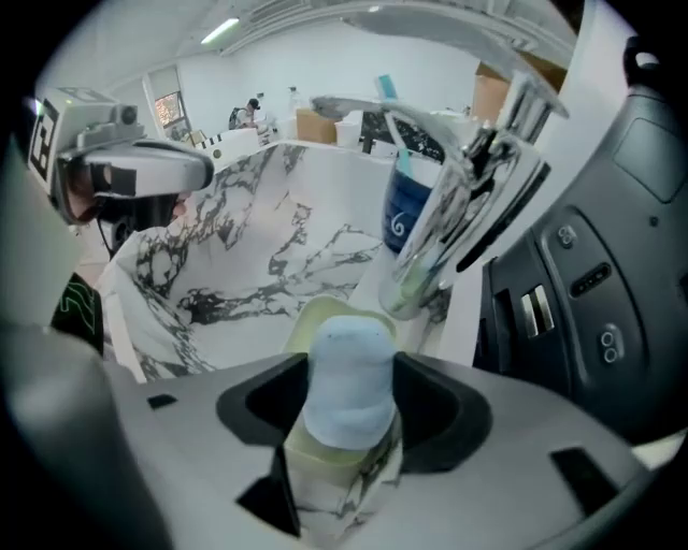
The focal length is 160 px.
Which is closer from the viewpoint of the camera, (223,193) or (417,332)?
(417,332)

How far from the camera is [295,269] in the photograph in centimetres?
32.2

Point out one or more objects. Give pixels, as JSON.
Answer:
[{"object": "pale yellow-green soap dish", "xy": [303, 326]}]

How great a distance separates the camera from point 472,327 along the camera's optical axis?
0.107m

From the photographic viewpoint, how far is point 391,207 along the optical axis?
151 mm

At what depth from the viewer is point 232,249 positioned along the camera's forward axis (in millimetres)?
327

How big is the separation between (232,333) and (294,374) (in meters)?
0.237

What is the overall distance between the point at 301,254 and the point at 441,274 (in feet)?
0.980

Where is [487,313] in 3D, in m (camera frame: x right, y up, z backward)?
(0.410, -0.118, -0.388)

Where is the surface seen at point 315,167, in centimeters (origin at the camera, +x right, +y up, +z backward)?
(-7.5, 23.6, -31.8)

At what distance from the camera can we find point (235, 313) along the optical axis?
0.856ft

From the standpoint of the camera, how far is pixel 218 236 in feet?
0.946

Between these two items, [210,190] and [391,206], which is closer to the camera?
[391,206]

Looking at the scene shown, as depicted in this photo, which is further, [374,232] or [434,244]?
[374,232]

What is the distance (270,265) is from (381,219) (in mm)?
258

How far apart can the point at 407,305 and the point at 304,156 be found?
0.365 meters

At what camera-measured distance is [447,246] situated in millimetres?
82

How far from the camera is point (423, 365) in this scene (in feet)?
0.274
